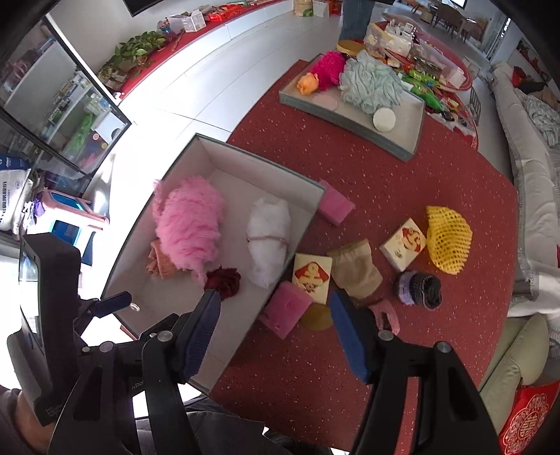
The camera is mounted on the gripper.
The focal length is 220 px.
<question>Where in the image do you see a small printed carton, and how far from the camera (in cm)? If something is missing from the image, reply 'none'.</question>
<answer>(313, 271), 29.0 cm</answer>
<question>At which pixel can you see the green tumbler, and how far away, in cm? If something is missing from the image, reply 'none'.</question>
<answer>none</answer>
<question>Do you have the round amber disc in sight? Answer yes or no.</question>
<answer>yes</answer>
